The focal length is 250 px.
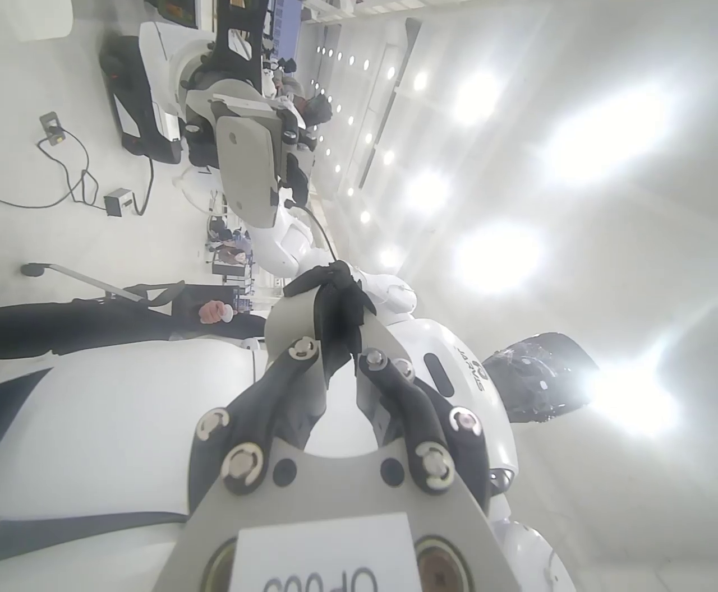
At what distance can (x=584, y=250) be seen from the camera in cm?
216.1

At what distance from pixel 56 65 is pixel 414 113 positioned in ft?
16.213

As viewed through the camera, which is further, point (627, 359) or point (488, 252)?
point (488, 252)

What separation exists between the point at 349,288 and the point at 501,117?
12.558ft

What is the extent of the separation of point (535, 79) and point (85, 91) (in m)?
3.711

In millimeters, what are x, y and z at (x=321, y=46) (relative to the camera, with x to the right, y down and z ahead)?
(-618, -6464, 6524)

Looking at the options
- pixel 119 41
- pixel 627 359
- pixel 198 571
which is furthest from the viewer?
pixel 627 359

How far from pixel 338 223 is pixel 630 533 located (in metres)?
6.492

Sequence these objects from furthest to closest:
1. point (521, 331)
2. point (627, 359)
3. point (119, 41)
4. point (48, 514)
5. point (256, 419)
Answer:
point (521, 331) → point (627, 359) → point (119, 41) → point (48, 514) → point (256, 419)

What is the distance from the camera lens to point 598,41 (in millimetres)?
2146

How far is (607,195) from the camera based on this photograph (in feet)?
6.529

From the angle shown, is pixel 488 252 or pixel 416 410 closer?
pixel 416 410

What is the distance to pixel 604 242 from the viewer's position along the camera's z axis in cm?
205.4

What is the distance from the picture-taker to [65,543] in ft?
0.712

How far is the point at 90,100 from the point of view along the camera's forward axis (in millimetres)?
1323

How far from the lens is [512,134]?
2.716m

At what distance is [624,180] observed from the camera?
188.1 cm

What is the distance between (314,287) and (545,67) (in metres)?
3.836

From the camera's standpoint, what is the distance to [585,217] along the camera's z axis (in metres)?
2.132

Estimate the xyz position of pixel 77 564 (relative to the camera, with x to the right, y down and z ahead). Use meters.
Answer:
(-0.224, 0.225, 0.208)

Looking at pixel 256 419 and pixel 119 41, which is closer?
pixel 256 419

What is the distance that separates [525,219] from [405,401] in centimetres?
317.1

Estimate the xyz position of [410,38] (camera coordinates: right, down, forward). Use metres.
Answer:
(1.230, -4.798, 4.694)
